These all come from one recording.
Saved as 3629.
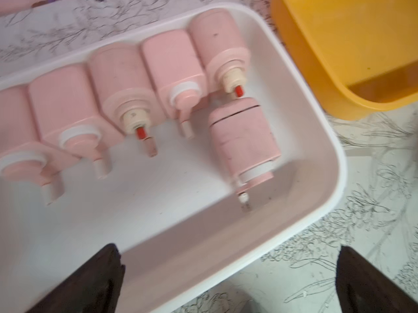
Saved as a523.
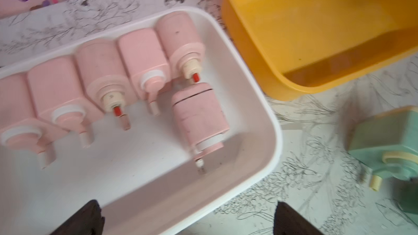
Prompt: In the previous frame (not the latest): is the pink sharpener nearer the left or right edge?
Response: left

